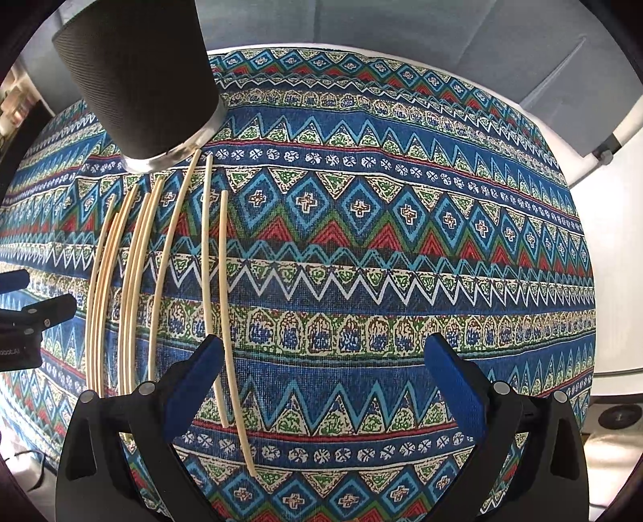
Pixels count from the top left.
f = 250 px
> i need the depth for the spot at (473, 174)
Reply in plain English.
Somewhere near 19.2 cm.
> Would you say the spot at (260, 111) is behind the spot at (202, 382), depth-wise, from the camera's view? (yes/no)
Yes
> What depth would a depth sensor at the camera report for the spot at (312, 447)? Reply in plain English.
Somewhere near 12.4 cm.
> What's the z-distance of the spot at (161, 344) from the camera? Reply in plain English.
Estimated at 13.3 cm.
